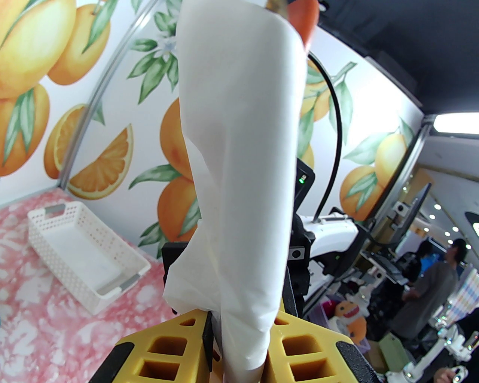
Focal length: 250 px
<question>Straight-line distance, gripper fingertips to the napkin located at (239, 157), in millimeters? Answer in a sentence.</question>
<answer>The distance from the fingertips to the napkin located at (239, 157) is 66 mm.</answer>
